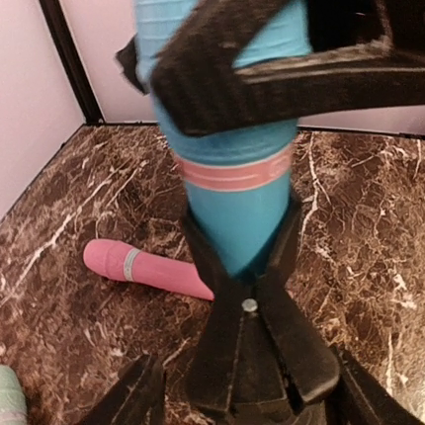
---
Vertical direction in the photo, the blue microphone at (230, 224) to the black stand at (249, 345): down.
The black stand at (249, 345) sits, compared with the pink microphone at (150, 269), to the right in the photo.
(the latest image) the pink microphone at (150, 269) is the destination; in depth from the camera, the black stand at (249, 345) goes farther
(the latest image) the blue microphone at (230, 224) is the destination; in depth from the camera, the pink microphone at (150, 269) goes closer
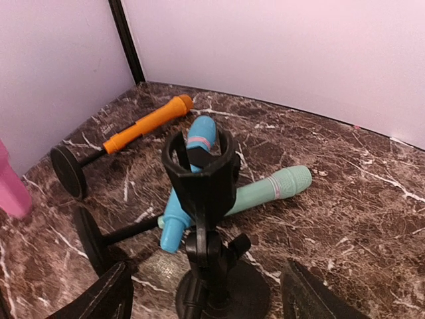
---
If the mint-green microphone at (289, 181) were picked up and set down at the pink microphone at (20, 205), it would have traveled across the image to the left.
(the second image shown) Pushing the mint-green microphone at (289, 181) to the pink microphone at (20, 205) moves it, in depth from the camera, closer
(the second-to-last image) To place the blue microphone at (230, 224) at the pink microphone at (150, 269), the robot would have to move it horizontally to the left in the image.
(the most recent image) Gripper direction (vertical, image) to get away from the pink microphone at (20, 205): down.
